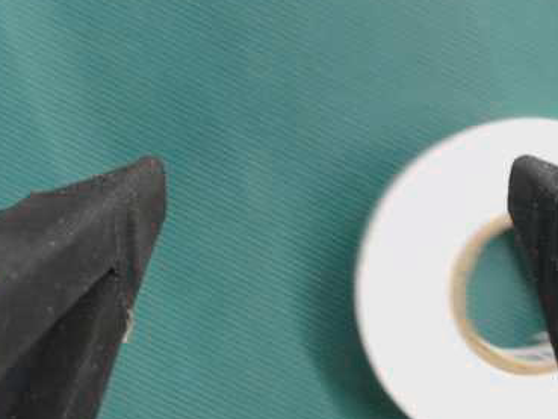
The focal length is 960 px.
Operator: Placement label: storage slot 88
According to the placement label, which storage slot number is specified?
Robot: Slot 88
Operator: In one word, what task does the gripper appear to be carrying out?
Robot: Grasping
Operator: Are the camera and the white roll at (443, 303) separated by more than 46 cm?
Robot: no
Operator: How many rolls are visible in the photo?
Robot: There is one roll visible.
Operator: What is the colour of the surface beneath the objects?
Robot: Teal green
